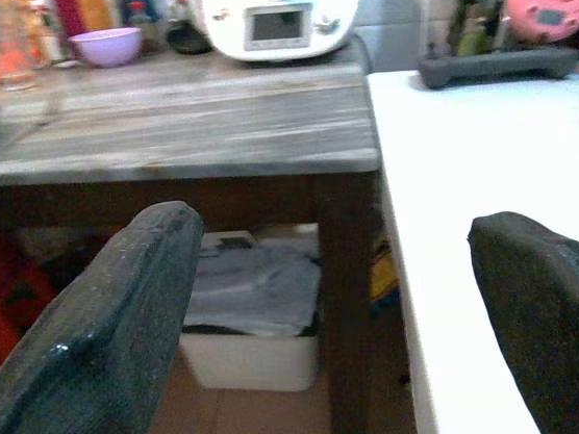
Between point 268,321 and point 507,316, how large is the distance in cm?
79.8

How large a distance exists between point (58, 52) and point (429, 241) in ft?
3.24

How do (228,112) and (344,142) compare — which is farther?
(228,112)

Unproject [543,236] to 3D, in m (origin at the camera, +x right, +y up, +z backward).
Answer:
(0.048, -0.004, -0.080)

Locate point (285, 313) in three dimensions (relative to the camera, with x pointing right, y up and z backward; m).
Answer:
(-0.007, -0.194, -0.861)

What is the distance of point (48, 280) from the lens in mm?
987

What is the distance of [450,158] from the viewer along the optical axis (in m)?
0.38

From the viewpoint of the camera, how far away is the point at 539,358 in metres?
0.08

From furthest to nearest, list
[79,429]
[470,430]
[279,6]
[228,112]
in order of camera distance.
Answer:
[279,6]
[228,112]
[470,430]
[79,429]

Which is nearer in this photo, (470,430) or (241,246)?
(470,430)

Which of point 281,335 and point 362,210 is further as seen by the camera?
point 281,335

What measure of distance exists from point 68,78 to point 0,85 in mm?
128

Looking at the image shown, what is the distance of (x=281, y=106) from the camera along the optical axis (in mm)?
540

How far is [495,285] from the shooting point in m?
0.09

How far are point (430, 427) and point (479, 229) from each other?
4.68 inches

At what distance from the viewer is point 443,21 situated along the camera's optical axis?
0.93m

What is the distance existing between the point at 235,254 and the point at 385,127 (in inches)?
24.40

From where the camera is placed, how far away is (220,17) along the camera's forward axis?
2.430 feet

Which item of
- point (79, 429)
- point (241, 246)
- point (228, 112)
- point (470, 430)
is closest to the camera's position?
point (79, 429)

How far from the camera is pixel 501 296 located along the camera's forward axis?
3.49 inches

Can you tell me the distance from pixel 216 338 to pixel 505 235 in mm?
874

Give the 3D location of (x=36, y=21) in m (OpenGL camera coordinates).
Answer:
(-0.556, 0.431, -0.922)

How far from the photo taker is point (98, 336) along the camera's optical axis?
0.06 metres
